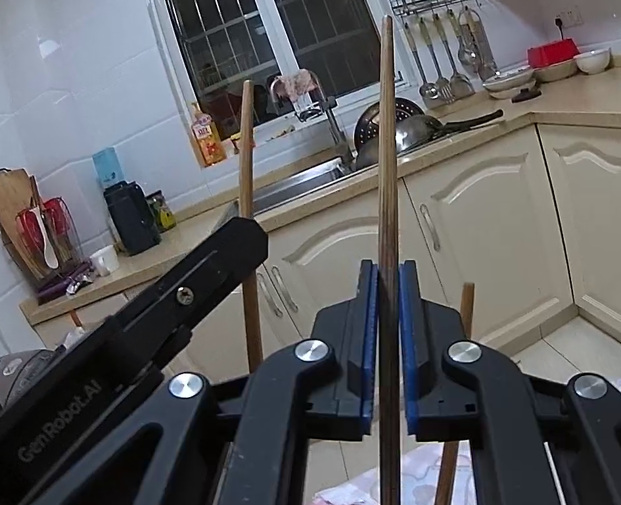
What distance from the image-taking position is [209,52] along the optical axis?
1.505 metres

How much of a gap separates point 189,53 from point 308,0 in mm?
547

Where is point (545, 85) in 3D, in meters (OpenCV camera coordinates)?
(0.890, -0.617, 1.264)

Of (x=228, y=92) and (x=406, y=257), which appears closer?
(x=406, y=257)

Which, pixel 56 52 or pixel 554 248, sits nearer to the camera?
pixel 554 248

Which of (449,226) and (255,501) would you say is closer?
(255,501)

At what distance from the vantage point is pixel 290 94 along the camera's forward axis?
1.279 meters

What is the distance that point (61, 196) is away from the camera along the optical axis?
134.2 cm

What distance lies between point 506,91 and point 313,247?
3.188 feet

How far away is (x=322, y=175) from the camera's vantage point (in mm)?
1346

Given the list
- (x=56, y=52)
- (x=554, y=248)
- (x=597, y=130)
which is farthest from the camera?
(x=56, y=52)

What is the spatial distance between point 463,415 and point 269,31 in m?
1.701

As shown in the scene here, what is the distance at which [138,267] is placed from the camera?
3.717 ft

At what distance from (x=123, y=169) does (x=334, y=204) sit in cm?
96.9

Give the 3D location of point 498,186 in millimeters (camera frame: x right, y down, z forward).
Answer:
(527, -176, 1048)

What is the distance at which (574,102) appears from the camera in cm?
86.0

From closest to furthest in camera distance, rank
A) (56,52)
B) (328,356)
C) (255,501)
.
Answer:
(255,501), (328,356), (56,52)

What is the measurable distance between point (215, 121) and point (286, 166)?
0.365 metres

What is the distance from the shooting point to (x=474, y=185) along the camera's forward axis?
1043 mm

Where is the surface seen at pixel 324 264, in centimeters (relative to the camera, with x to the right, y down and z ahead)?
(3.8, 3.0, 109.0)

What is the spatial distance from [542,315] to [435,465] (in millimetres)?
1126

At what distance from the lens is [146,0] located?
1.334 metres

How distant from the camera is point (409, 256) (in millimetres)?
1097
